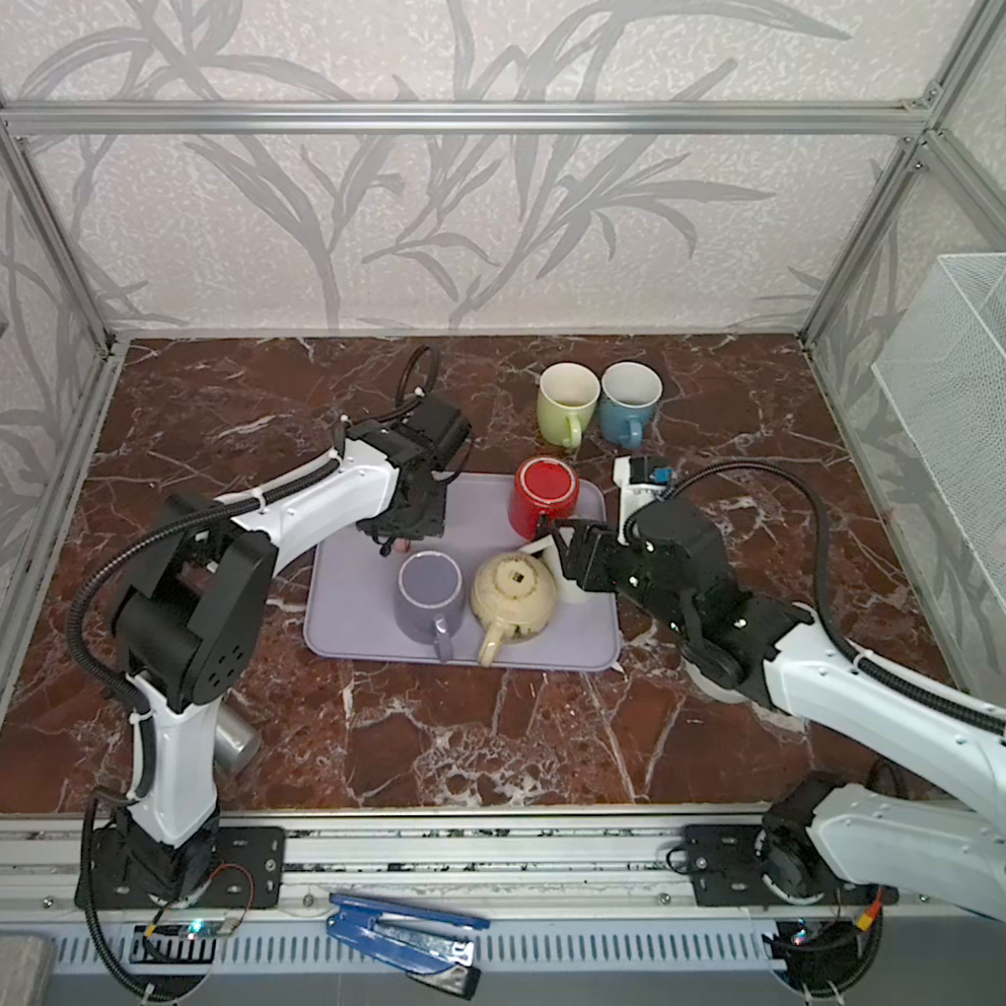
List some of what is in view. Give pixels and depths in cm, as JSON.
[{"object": "purple mug", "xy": [430, 591], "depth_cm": 85.9}]
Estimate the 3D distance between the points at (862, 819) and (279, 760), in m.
0.56
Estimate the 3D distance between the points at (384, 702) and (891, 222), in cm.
96.6
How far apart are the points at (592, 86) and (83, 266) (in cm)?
79.8
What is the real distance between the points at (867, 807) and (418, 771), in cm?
42.8
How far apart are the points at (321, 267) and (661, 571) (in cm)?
73.9
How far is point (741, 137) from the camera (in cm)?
102.4
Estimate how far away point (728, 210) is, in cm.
111.1
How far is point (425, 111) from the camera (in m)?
0.97
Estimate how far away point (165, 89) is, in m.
0.96
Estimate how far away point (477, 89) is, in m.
0.96
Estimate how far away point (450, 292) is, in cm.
122.7
